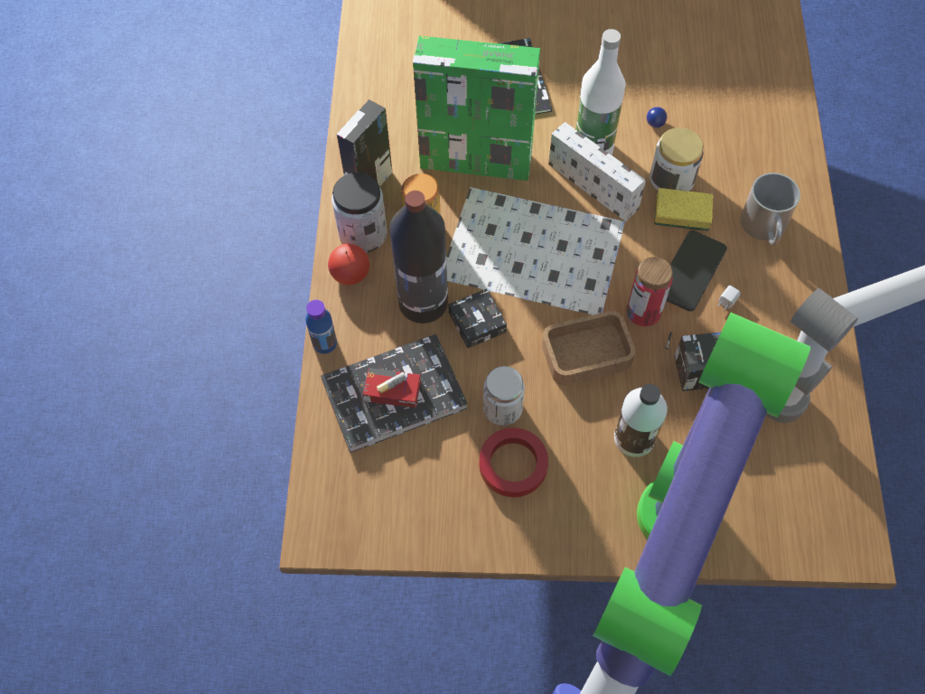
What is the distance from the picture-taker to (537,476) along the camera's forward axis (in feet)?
5.518

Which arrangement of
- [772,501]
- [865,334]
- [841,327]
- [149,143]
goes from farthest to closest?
[149,143], [865,334], [772,501], [841,327]

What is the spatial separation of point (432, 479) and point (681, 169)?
2.355ft

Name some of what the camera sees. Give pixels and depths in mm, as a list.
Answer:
- box [395,394]: 1727 mm
- phone [694,269]: 1879 mm

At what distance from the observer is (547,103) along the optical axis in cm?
205.9

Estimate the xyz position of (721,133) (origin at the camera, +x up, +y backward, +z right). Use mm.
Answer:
(414, -2033, 502)

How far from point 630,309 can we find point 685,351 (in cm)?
13.2

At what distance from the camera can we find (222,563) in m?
2.347

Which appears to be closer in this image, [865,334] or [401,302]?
[401,302]

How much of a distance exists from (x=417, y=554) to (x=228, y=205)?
146.0 centimetres

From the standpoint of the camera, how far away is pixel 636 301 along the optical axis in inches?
69.86

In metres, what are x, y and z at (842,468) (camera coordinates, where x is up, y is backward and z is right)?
(-0.198, -1.710, 0.619)

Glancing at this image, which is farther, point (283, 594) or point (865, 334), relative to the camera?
point (865, 334)

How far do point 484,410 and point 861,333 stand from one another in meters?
1.294

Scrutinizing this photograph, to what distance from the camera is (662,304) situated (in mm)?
1775

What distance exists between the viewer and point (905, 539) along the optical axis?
2360mm

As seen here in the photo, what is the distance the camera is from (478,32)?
2.159 m

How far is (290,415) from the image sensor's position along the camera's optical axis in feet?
8.249
